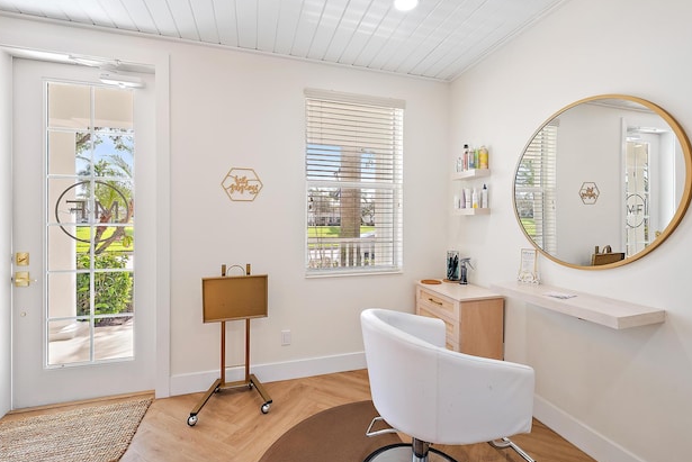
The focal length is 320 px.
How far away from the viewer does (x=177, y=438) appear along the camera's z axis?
1938mm

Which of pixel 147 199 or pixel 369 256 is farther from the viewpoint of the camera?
pixel 369 256

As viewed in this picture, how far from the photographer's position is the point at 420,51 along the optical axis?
2.55 meters

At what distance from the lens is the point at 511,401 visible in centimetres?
132

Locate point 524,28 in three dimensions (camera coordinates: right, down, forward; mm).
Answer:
(1261, -1431, 2248)

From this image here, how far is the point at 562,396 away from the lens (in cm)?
203

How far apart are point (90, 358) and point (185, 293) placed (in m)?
0.82

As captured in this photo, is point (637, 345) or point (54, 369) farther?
point (54, 369)

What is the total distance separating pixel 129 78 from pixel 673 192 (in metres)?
3.34

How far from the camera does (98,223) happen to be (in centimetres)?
235

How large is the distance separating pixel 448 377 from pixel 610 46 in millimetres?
1968

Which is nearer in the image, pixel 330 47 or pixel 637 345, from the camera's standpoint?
pixel 637 345

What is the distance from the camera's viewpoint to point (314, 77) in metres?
2.72

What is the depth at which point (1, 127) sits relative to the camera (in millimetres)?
2100

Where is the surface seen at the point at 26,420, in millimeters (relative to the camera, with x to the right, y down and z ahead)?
(-2114, 1257, 2067)

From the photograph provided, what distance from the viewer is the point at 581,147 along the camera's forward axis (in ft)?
6.33

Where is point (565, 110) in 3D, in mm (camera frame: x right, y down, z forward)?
(1358, -746, 1972)

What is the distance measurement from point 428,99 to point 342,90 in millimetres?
864

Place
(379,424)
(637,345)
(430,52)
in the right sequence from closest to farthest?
(637,345) < (379,424) < (430,52)

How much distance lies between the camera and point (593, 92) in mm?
1847

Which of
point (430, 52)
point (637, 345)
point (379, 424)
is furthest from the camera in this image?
point (430, 52)

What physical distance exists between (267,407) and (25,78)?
2.86m

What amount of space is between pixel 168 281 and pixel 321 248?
4.03 ft
